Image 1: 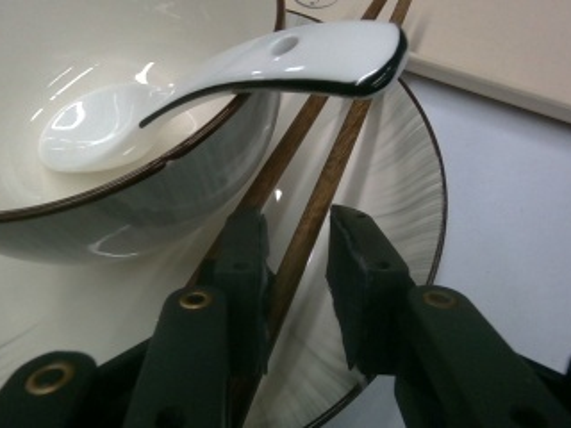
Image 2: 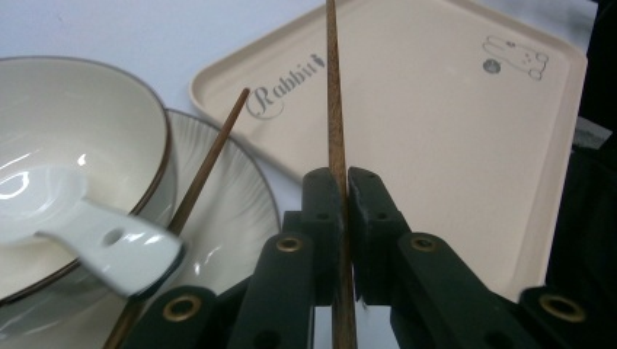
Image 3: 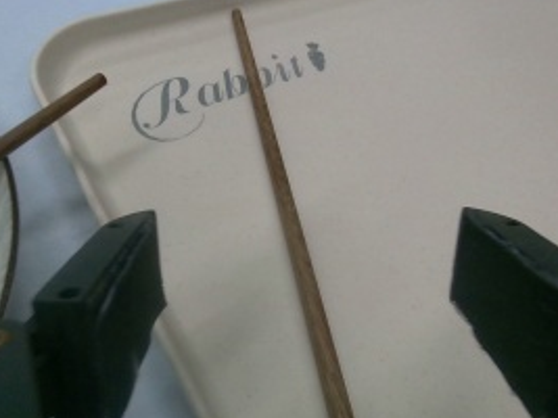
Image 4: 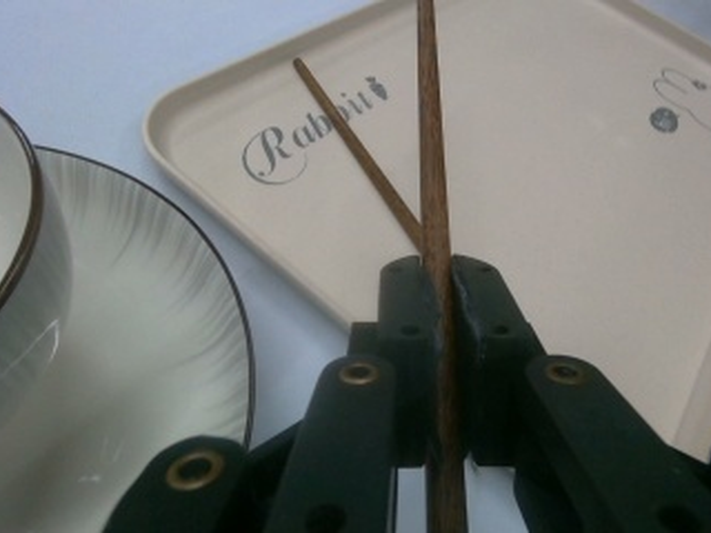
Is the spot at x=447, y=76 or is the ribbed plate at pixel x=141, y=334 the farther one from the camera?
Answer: the spot at x=447, y=76
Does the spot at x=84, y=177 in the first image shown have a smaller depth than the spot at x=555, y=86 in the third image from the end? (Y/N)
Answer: Y
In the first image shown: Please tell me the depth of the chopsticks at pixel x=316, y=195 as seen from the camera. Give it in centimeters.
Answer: 12.4cm
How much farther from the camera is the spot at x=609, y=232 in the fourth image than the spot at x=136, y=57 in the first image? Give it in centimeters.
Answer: 9.3cm
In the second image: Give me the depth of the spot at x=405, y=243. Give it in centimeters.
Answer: 7.2cm
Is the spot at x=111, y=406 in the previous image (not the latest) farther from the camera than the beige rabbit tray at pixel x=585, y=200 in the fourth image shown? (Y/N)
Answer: N
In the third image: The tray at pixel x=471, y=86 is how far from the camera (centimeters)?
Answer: 23.3cm
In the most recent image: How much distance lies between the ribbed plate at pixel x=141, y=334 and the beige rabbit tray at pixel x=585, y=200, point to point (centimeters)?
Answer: 21.5cm
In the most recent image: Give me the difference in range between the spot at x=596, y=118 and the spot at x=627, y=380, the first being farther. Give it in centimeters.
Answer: 9.7cm
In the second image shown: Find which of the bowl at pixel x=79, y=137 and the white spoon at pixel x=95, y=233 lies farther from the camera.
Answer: the bowl
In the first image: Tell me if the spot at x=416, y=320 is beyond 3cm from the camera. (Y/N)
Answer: Y
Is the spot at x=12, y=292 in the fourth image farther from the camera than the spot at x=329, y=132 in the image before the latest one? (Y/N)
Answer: N
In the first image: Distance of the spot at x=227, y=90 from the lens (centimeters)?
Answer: 7.7cm
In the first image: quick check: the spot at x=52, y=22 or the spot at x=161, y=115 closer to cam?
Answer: the spot at x=161, y=115
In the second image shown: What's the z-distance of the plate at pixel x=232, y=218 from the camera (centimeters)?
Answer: 17.2cm
